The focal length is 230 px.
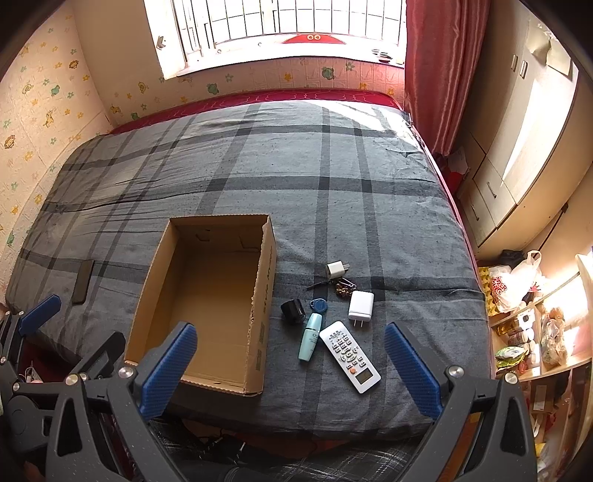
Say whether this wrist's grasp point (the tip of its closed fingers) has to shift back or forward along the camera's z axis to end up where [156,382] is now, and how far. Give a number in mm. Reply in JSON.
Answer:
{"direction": "back", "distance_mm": 58}

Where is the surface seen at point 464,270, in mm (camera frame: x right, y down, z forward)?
(387, 31, 408)

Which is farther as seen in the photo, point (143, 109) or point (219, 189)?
point (143, 109)

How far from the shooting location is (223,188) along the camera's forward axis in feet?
1.989

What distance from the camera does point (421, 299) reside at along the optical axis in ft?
1.307

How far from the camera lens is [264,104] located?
0.839m

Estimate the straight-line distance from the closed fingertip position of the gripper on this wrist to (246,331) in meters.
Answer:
0.305

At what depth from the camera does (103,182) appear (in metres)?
0.735

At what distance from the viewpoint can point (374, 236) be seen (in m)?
0.488

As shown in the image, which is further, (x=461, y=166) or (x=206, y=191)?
(x=461, y=166)

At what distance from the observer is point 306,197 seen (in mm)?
565

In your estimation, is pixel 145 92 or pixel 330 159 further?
pixel 145 92

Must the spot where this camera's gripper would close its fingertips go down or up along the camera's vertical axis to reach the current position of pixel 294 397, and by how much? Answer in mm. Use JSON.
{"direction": "down", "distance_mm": 200}

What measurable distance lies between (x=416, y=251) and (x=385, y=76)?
1.140 metres

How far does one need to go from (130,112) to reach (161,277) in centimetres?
165.0

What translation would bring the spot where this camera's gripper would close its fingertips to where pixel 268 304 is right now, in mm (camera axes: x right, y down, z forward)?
(-44, 45, 263)

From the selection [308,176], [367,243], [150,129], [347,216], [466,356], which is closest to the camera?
[466,356]

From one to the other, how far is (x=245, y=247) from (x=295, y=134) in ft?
1.593

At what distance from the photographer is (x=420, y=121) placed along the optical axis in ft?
3.081

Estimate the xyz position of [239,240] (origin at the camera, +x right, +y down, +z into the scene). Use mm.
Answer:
(-108, -35, 460)

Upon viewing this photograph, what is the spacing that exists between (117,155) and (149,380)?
1269 mm

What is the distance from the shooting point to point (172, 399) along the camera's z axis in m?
0.337

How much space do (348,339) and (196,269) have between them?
0.347 m

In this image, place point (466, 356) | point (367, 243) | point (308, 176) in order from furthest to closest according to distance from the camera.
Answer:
point (308, 176), point (367, 243), point (466, 356)

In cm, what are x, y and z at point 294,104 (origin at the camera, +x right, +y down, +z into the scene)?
(0.8, -65.3, 81.8)

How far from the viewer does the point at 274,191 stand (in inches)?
22.96

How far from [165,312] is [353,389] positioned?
0.383 metres
